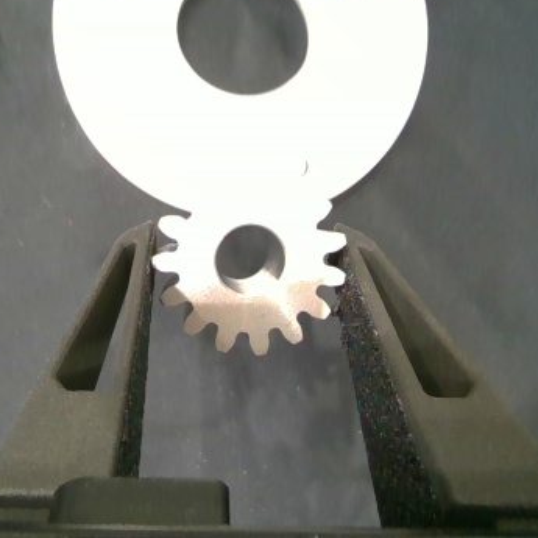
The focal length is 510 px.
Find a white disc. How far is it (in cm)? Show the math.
Position in the image: (201, 142)
Edge pixels: (66, 93), (417, 93)
Span in the image = 417 - 66 = 351 px
Real span ≈ 13.3 cm
Depth = focal length × real span / span in the image = 510 × 13.3 / 351 = 19.3 cm
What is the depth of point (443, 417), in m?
0.07
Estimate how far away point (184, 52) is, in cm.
19.1
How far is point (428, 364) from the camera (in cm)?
8.8
